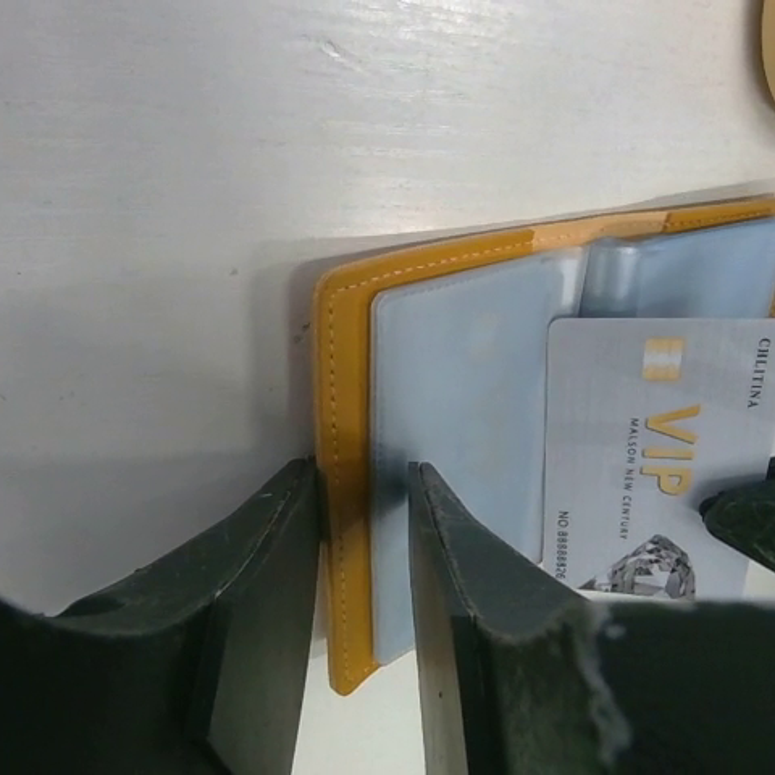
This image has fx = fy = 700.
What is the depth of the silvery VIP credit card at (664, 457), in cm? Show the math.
Actual span ≈ 5.3 cm
Endpoints: (547, 455), (768, 460)
Span in the image = √((768 - 547)² + (460 - 455)²) = 221 px
Depth = focal length × actual span / span in the image = 700 × 5.3 / 221 = 16.8 cm
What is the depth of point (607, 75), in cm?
15.1
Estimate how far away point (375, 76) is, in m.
0.123
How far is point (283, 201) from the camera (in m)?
0.124
